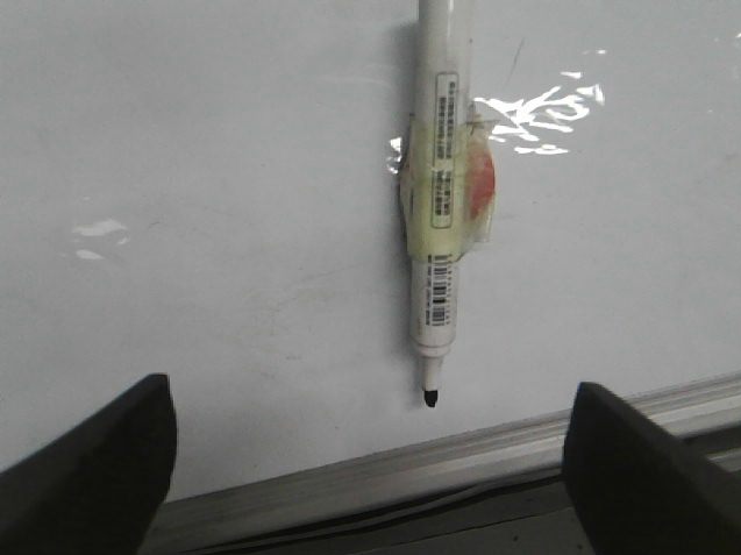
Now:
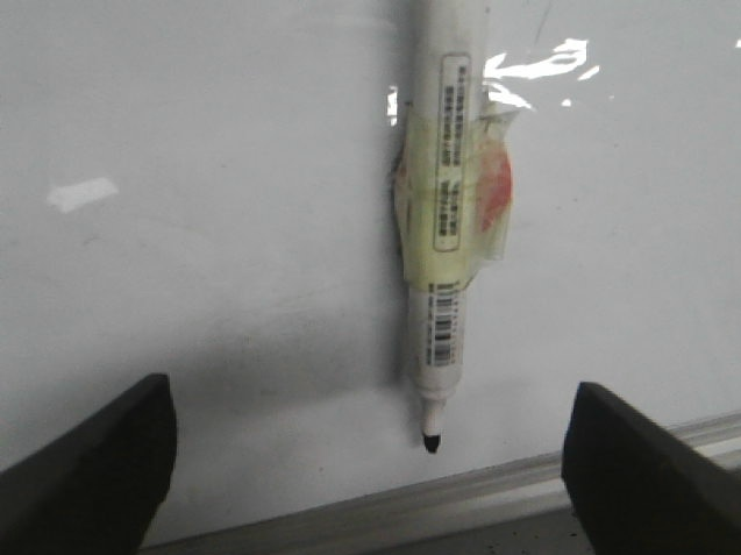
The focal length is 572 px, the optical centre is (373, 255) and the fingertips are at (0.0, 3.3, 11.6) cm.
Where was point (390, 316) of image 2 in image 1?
[397, 293]
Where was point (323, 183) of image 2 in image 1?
[343, 181]
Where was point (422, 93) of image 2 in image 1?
[422, 104]
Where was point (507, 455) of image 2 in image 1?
[497, 418]
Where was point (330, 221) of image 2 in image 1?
[348, 212]
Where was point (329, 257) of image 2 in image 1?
[347, 242]
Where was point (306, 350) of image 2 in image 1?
[326, 321]
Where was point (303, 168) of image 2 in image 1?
[326, 169]
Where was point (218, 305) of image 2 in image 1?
[254, 280]
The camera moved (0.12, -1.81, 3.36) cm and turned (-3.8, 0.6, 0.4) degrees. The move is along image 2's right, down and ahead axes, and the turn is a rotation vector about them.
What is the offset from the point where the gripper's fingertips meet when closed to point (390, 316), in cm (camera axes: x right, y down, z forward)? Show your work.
Same point in image 1: (397, 293)
Lens distortion: small
Corrected for the turn = (397, 293) rotated by (3.8, -0.6, -0.4) degrees = (391, 255)
Disparity in y = 255 - 316 = -61 px
Pixels from centre = 255 - 255 = 0 px
Depth = (focal length * move down - pixels from centre * move ahead) / disparity = (572 * (-1.81) - 0 * 3.36) / (-61) = (-1035.32 - 0) / (-61) = -1035.32 / (-61) = 17.0 cm
Right of the camera = (x - centre x) * depth / focal length = (390 - 373) * 17.0 / 572 = 0.5 cm
Down from the camera = (y - centre y) * depth / focal length = (316 - 255) * 17.0 / 572 = 1.8 cm
From the fingertips = (right, down, depth) - fingertips = (0.5, 1.8, 17.0) - (0.0, 3.3, 11.6) = (0.5, -1.5, 5.4) cm
Between the fingers? no
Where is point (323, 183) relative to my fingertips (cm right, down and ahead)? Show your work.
Same point in image 1: (343, 181)
Lens distortion: small
Corrected for the turn = (343, 181) rotated by (3.8, -0.6, -0.4) degrees = (336, 142)
Disparity in y = 142 - 183 = -41 px
Pixels from centre = 142 - 255 = -113 px
Depth = (focal length * move down - pixels from centre * move ahead) / disparity = (572 * (-1.81) - (-113) * 3.36) / (-41) = (-1035.32 - (-379.68)) / (-41) = -655.64 / (-41) = 16.0 cm
Right of the camera = (x - centre x) * depth / focal length = (323 - 373) * 16.0 / 572 = -1.4 cm
Down from the camera = (y - centre y) * depth / focal length = (183 - 255) * 16.0 / 572 = -2.0 cm
From the fingertips = (right, down, depth) - fingertips = (-1.4, -2.0, 16.0) - (0.0, 3.3, 11.6) = (-1.4, -5.3, 4.4) cm
Between the fingers? no
